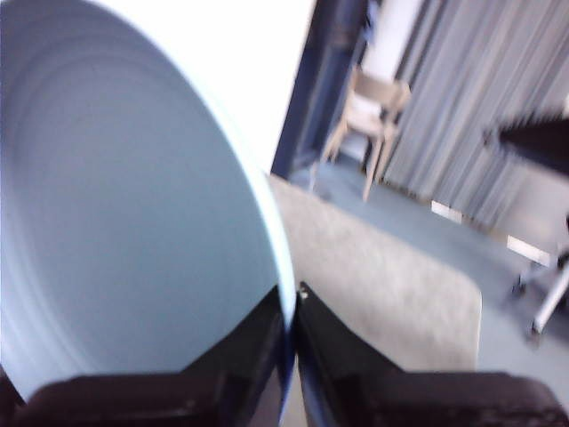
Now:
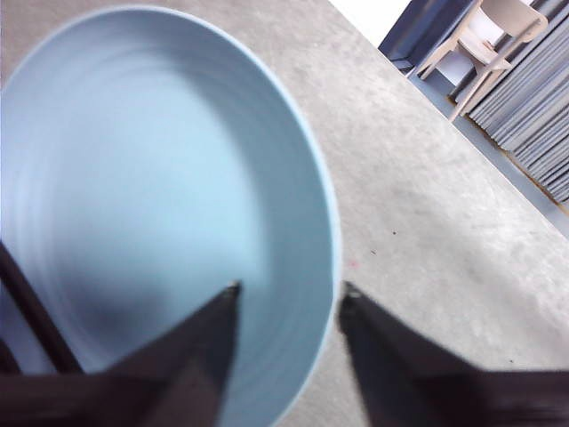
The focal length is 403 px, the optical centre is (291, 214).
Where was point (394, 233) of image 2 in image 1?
hidden
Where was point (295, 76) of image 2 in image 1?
hidden
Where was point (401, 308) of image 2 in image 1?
hidden
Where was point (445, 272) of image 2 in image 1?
hidden
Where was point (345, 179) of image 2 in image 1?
hidden
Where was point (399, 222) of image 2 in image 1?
hidden
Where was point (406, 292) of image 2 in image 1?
hidden
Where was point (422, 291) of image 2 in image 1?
hidden
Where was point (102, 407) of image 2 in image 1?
on the gripper
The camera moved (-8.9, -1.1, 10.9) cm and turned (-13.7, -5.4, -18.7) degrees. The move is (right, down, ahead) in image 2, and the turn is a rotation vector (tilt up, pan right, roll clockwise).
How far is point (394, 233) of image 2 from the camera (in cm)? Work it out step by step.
Match in image 1: hidden, so can't triangulate
Depth by eye ≈ 46.8 cm
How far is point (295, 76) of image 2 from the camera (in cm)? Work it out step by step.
Match in image 1: hidden, so can't triangulate
Depth by eye ≈ 56.8 cm
